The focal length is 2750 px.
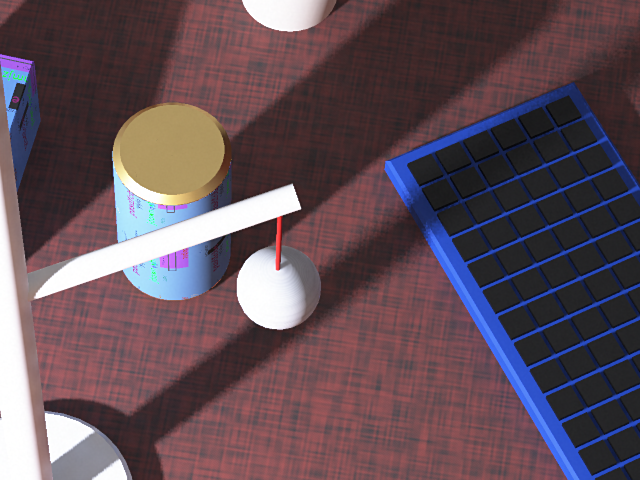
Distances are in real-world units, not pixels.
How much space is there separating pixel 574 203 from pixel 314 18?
0.665 feet

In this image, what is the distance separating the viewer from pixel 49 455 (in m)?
1.481

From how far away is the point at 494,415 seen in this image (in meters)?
1.583

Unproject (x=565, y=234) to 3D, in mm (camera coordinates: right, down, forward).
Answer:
(145, -3, 1623)

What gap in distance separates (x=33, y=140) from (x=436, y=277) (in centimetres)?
25.8

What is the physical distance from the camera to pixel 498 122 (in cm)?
166.2

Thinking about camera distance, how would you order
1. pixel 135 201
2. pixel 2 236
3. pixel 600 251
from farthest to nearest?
pixel 600 251, pixel 135 201, pixel 2 236

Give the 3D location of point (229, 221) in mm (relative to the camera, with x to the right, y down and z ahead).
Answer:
(-43, -9, 1311)

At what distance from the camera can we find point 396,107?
1682 mm

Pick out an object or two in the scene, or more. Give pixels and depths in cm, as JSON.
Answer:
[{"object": "ball", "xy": [279, 288], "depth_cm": 137.4}]

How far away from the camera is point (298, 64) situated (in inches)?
66.70

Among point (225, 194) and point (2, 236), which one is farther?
point (225, 194)

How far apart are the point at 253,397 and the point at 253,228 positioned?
11.1 centimetres

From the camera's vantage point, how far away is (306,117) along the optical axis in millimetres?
1676

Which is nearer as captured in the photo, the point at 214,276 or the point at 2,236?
the point at 2,236

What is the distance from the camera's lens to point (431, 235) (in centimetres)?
162.5

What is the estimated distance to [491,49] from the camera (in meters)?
1.704

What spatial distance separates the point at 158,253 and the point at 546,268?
36.5cm
